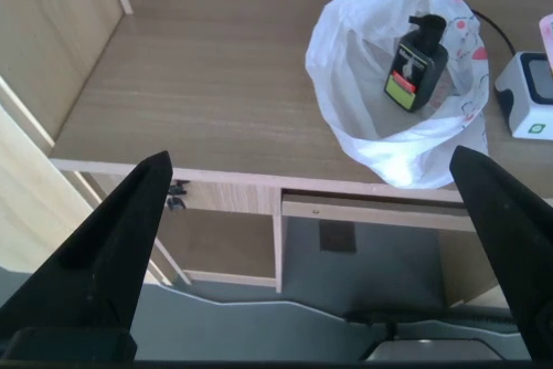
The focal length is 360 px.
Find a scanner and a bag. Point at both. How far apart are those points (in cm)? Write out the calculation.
Scanner: pixel (541, 111), depth ≈ 44.9 cm
Bag: pixel (407, 153), depth ≈ 39.3 cm
Difference in the image plane ≈ 19.5 cm
Depth difference = 44.9 − 39.3 = 5.6 cm
Distance = √(difference in the image plane² + depth difference²) = √(19.5² + 5.6²) = 20.3 cm
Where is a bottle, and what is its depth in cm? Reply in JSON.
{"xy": [416, 65], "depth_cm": 45.2}
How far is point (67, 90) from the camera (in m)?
0.499
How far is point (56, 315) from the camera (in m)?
0.071
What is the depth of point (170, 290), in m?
1.061
